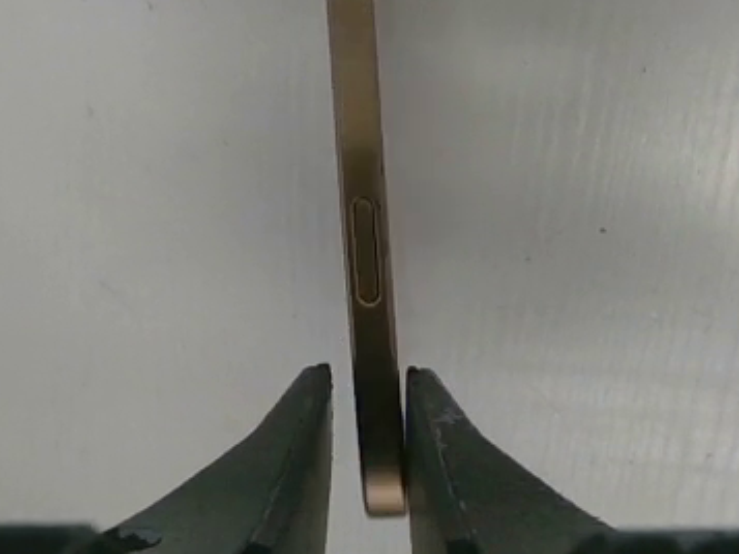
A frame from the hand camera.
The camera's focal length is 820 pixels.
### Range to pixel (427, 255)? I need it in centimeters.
Depth: 22.2 cm.

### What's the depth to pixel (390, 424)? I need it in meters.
Looks like 0.136 m.

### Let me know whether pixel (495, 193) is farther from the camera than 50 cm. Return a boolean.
False

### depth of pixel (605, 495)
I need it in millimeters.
222 mm, roughly.

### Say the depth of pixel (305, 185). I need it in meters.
It's about 0.228 m away.

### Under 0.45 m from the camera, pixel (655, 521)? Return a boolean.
True

